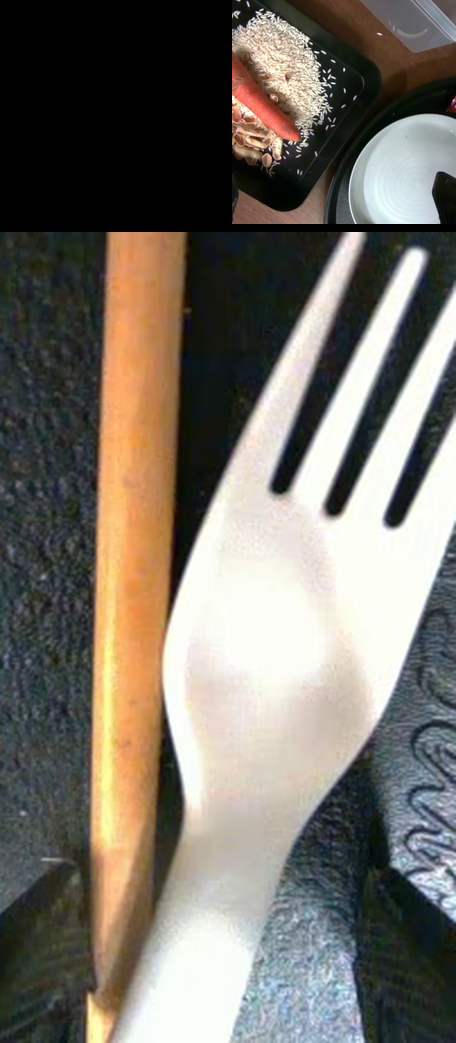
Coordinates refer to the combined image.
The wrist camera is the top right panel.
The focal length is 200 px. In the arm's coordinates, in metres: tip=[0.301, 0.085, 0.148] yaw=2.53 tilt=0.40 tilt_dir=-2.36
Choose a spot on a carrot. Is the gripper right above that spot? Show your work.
Carrot: pixel (247, 93)
Going straight down, the gripper lands at: (326, 132)
Gap right in the picture ≈ -0.082 m
Gap up in the picture ≈ 0.046 m
Picture right, in the arm's axes = (cos(yaw), sin(yaw)) = (cos(2.53), sin(2.53)) = (-0.819, 0.574)
Picture up, in the arm's axes = (-sin(yaw), cos(yaw)) = (-0.574, -0.819)
Move = gap right · picture right + gap up · picture up = -0.082 · (-0.819, 0.574) + 0.046 · (-0.574, -0.819) = (0.041, -0.085) m
Target = tip + move = (0.301, 0.085) + (0.041, -0.085) = (0.342, 0.000) m
Distance to move = √(0.041² + (-0.085)²) = 0.094 m
Lined up (within 0.02 m)? 0.094 ≥ 0.02, so no
